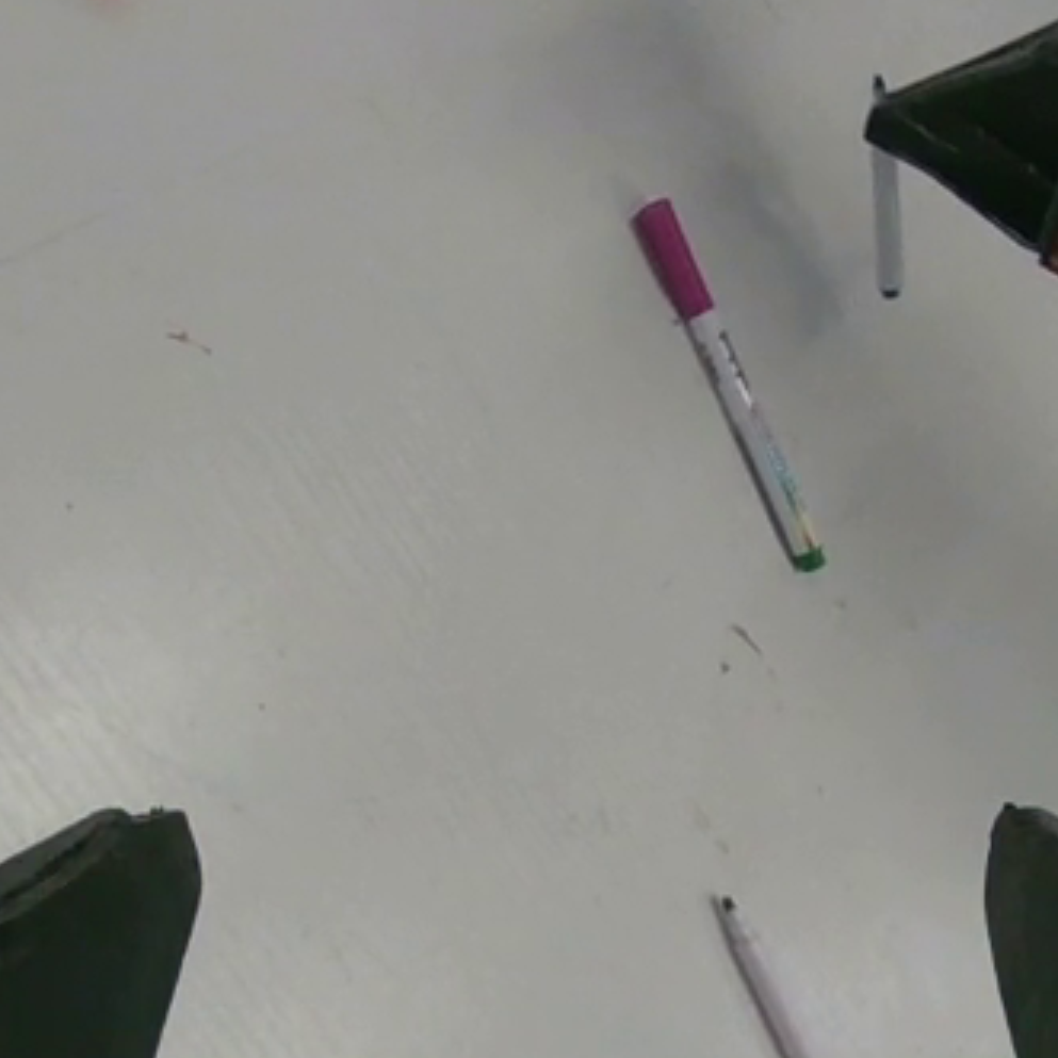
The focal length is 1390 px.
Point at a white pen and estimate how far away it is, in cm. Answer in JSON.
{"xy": [736, 931], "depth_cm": 44.7}
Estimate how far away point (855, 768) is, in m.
0.51
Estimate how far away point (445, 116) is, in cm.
42.6
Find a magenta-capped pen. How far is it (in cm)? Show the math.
Position in the image: (660, 231)
Edge pixels: (649, 206), (812, 571)
Apparent size = √((812 − 649)² + (571 − 206)²) = 400 px
Actual size ≈ 13.9 cm
Depth = focal length × actual size ÷ apparent size = 1390 × 13.9 ÷ 400 = 48.3 cm
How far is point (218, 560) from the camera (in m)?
0.35
